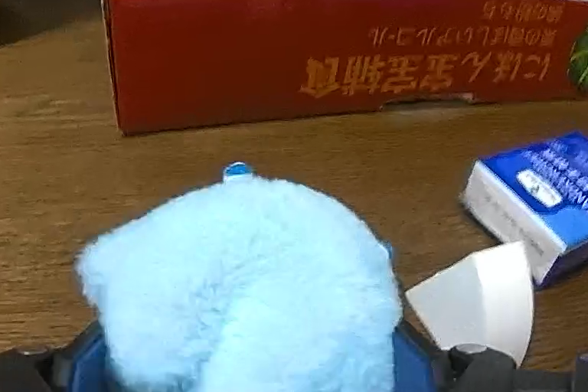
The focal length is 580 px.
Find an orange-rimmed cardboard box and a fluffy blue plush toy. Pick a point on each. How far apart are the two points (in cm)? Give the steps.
Orange-rimmed cardboard box: pixel (204, 56), depth ≈ 24.5 cm
Fluffy blue plush toy: pixel (250, 305), depth ≈ 13.1 cm
Gap across the image ≈ 8.6 cm
Depth gap = 24.5 − 13.1 = 11.4 cm
Distance = √(gap across the image² + depth gap²) = √(8.6² + 11.4²) = 14.3 cm
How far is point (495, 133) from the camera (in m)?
0.282
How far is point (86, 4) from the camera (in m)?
0.404
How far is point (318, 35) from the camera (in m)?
0.252
